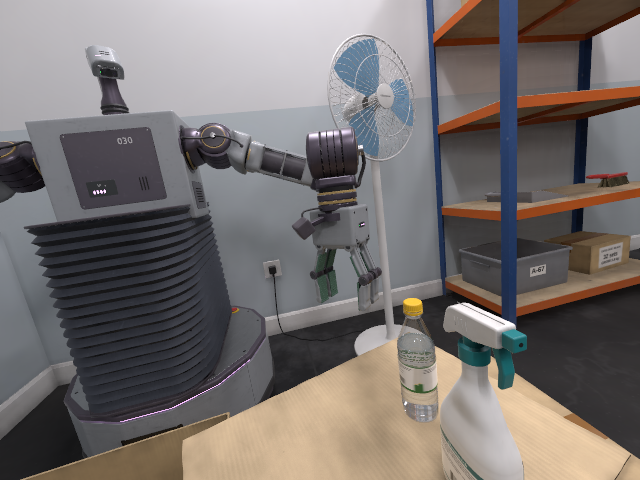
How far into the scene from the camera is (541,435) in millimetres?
419

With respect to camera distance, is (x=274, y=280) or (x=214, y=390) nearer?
(x=214, y=390)

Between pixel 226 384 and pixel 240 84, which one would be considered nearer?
pixel 226 384

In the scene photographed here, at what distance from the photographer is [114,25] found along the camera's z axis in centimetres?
106.1

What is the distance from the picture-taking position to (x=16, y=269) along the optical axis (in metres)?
1.121

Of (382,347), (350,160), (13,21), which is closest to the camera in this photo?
(350,160)

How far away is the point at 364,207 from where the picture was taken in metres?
0.418

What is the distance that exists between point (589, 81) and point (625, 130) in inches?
18.76

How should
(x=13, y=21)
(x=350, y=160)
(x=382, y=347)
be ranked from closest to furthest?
1. (x=350, y=160)
2. (x=382, y=347)
3. (x=13, y=21)

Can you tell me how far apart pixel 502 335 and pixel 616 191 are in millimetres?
1486

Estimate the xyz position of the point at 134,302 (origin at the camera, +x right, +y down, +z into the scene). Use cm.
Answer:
(-42.0, 14.2, 60.2)

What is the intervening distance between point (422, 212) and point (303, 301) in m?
0.817

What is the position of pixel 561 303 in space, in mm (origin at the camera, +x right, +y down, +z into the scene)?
(1087, 286, 1196)

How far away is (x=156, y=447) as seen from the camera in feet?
1.878

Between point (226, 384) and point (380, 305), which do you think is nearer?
point (226, 384)

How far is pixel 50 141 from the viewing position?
2.178ft

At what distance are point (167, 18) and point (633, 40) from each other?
8.446ft

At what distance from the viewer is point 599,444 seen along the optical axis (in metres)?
0.394

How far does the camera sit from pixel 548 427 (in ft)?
1.410

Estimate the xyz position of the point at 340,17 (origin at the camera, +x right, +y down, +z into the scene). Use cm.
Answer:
(9.5, -103.1, 123.2)

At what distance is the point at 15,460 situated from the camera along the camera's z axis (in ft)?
2.791

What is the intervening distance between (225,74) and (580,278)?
1955 millimetres

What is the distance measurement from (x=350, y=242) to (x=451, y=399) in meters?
0.242
